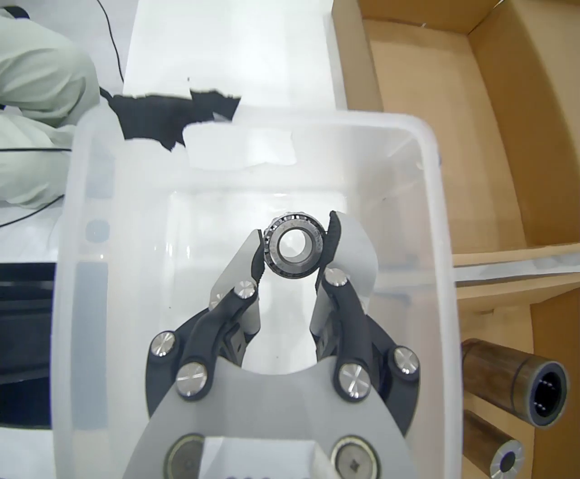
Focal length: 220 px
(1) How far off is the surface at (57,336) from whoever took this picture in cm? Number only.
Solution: 8.9
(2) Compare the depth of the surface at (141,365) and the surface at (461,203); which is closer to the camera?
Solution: surface at (141,365)
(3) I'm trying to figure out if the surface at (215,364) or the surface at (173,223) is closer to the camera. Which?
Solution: surface at (215,364)
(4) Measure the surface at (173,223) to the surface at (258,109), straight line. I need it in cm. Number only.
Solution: 13.0
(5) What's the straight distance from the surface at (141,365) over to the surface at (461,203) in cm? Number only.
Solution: 34.1
